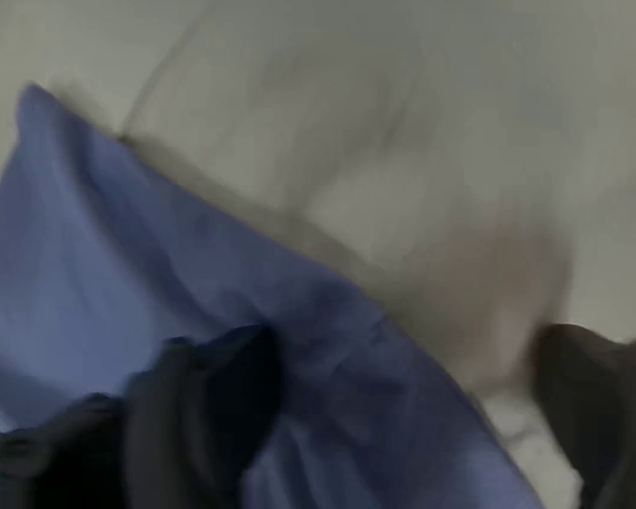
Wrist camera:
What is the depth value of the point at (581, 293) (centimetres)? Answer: Estimated at 8.2 cm.
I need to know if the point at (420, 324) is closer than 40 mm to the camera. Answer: no
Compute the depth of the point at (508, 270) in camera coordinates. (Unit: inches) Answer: Somewhere near 3.5 in.
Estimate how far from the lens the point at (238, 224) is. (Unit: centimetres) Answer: It's about 10.6 cm away.
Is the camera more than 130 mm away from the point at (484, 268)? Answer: no
